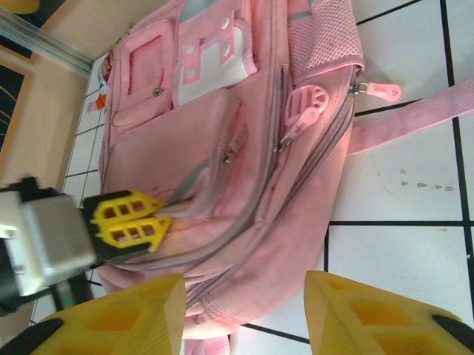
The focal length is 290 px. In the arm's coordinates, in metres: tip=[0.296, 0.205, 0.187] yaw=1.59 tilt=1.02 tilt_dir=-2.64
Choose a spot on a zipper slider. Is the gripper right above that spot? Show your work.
Zipper slider: at (387, 92)
Going straight down, the gripper lands at: (383, 293)
Offset right in the picture ≈ 0.038 m
Offset up in the picture ≈ 0.160 m
Picture right, in the arm's axes = (cos(yaw), sin(yaw)) = (cos(1.59), sin(1.59)) = (-0.019, 1.000)
Picture up, in the arm's axes = (-sin(yaw), cos(yaw)) = (-1.000, -0.019)
Move = offset right * picture right + offset up * picture up = 0.038 * (-0.019, 1.000) + 0.160 * (-1.000, -0.019) = (-0.161, 0.035) m
Goal = tip + move = (0.296, 0.205) + (-0.161, 0.035) = (0.135, 0.240) m
Distance to move = sqrt((-0.161)^2 + 0.035^2) = 0.165 m
Lined up (within 0.02 m)? 0.165 >= 0.02, so no
